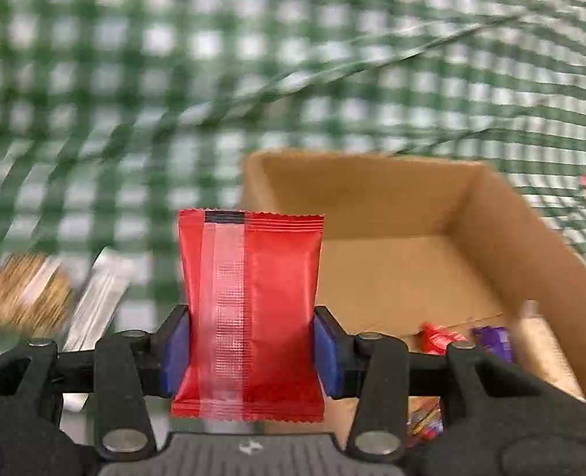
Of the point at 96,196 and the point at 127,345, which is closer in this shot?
the point at 127,345

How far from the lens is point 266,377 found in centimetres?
13.6

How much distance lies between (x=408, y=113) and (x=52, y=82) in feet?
1.73

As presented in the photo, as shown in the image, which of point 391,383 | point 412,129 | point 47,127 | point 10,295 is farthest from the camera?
point 412,129

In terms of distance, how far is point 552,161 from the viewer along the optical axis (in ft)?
2.62

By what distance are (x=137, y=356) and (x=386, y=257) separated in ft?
1.29

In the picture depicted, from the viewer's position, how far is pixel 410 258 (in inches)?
18.43

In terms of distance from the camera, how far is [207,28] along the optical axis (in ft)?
1.63

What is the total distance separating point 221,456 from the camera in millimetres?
58

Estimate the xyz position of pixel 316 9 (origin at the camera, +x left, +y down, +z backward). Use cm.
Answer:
(-3.9, -31.9, -54.3)

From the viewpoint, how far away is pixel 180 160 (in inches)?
21.23

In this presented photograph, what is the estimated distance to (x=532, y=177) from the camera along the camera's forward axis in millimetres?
772

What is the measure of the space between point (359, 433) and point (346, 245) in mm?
403

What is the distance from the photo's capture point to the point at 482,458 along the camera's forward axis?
5.5cm

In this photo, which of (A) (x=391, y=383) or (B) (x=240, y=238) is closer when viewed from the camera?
(A) (x=391, y=383)

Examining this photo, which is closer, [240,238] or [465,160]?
[240,238]

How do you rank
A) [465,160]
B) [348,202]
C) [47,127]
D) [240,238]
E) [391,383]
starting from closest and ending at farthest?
[391,383] < [240,238] < [348,202] < [47,127] < [465,160]

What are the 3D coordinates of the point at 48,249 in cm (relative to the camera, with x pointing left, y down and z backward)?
(24.5, 1.4, -38.4)

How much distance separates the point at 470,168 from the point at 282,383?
0.40m

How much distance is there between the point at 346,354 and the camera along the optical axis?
10.3 cm

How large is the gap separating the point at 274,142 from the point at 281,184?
0.22 m

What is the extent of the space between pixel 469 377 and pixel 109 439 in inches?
2.75

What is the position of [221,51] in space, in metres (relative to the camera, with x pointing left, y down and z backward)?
(0.089, -0.241, -0.511)
